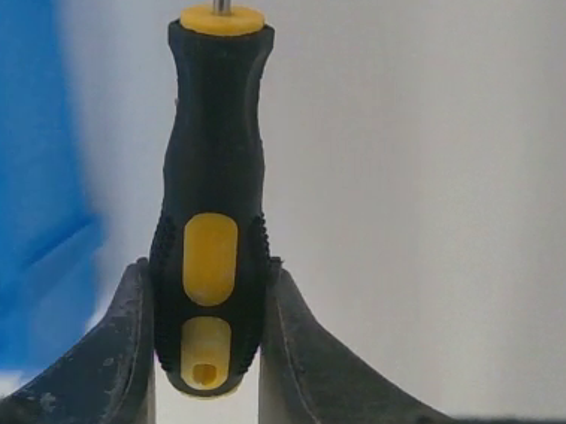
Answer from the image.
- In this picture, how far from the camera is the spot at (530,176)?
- That's 320 mm.
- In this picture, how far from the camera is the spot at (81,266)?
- That's 316 mm.
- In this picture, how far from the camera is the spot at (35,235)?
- That's 265 mm.
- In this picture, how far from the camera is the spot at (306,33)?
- That's 307 mm.
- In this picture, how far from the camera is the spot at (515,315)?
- That's 340 mm.
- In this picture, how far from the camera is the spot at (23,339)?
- That's 248 mm.
